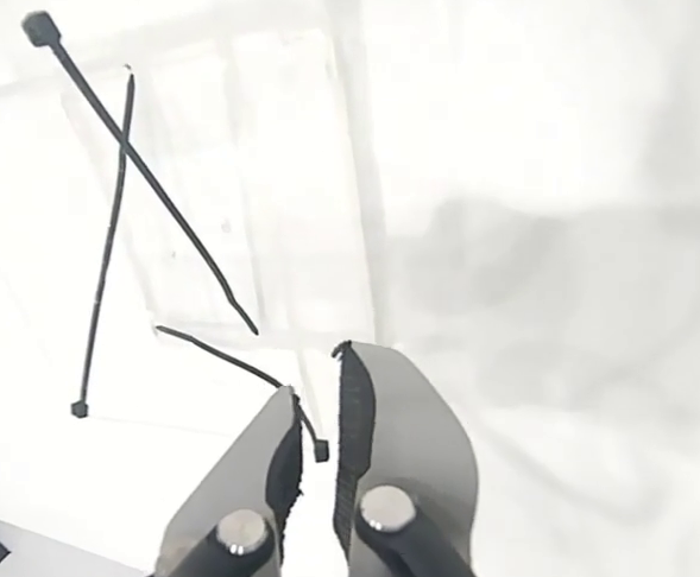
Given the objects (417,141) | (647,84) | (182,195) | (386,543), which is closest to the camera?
(386,543)

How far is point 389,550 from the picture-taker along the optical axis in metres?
0.075

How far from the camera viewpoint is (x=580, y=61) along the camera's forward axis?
118 millimetres

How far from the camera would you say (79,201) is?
0.184 m

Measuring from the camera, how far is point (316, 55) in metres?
0.137

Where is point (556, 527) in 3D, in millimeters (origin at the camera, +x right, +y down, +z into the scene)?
(69, 78, 166)

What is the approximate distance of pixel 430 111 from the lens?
5.20 inches

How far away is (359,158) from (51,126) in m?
0.102

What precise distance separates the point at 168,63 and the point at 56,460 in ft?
0.734

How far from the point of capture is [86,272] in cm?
19.8

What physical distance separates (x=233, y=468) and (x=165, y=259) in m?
0.101

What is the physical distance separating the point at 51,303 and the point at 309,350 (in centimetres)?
11.6

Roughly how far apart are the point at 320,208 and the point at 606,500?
0.120 m

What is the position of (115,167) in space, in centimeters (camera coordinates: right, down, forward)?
(-7.1, -3.6, 17.3)

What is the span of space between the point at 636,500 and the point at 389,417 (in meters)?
0.098

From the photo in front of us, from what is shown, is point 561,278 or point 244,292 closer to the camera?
point 561,278

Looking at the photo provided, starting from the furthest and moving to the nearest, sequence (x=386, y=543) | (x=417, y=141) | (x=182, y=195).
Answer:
(x=182, y=195), (x=417, y=141), (x=386, y=543)

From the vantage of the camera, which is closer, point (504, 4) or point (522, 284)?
point (504, 4)

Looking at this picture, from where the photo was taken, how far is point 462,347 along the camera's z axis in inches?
6.01

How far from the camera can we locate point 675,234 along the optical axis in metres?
0.123

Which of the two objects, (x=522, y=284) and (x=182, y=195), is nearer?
(x=522, y=284)

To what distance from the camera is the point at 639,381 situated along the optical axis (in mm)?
138

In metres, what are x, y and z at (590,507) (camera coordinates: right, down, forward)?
(0.075, 0.068, 0.158)
